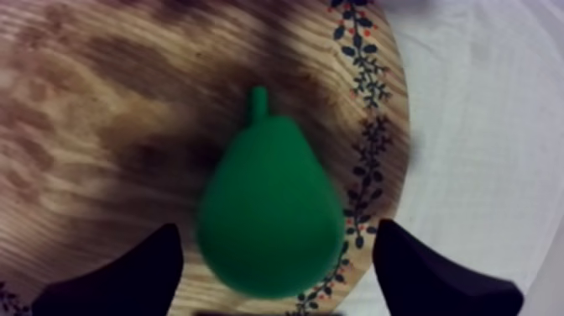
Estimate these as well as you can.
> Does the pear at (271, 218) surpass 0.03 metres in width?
Yes
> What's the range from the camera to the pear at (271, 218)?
0.117 metres
